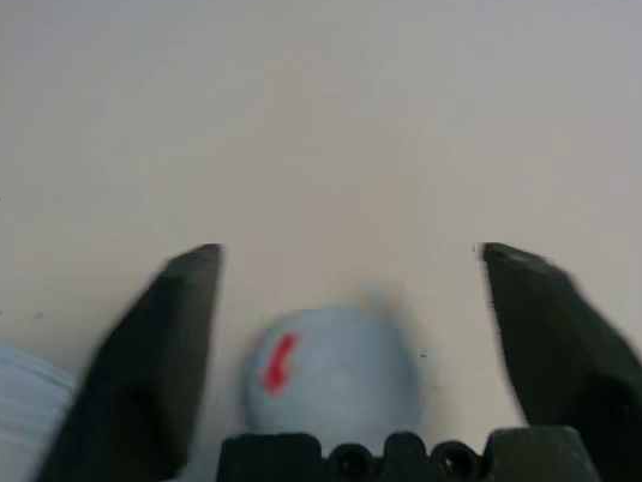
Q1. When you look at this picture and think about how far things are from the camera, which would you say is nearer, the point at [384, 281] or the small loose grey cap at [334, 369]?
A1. small loose grey cap at [334, 369]

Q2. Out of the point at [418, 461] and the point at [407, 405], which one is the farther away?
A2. point at [407, 405]

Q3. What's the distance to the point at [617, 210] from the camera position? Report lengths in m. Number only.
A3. 0.196

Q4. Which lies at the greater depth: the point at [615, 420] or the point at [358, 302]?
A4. point at [358, 302]

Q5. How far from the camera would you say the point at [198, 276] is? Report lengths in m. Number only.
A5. 0.112

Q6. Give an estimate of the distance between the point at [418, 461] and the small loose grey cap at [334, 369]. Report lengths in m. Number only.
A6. 0.093

